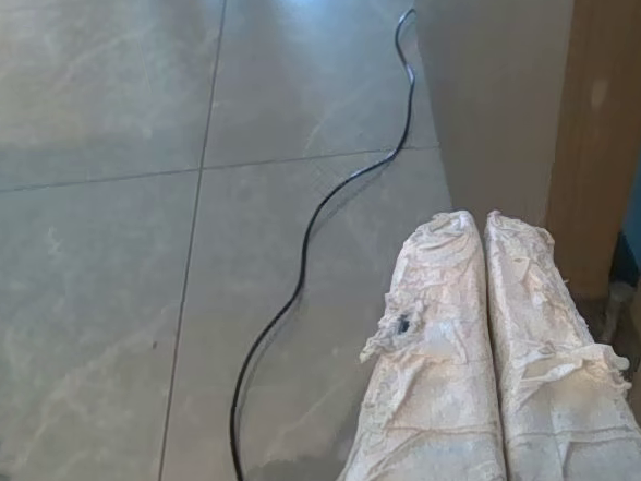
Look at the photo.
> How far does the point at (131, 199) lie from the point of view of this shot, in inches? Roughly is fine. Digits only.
47
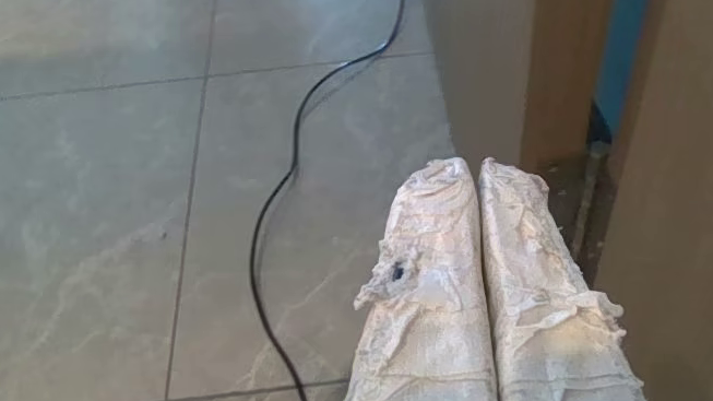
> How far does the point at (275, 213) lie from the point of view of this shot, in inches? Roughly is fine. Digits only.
41
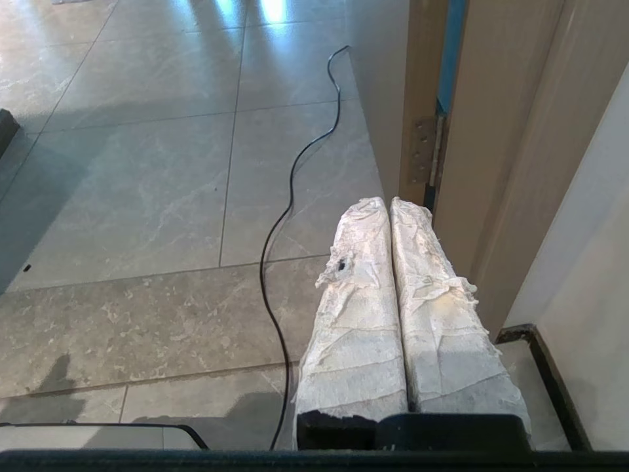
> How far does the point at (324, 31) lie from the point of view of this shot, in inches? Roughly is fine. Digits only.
67
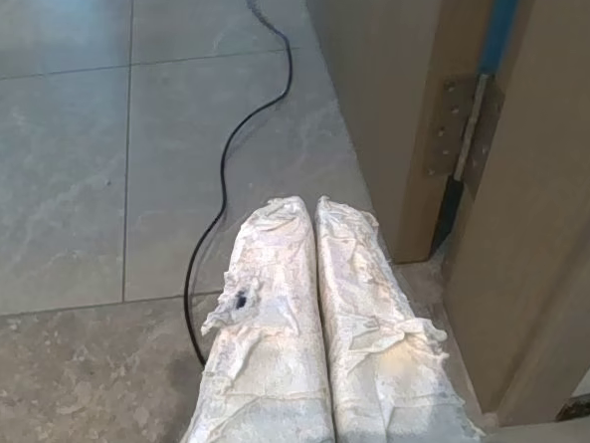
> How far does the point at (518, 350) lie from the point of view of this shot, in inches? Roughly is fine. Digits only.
28
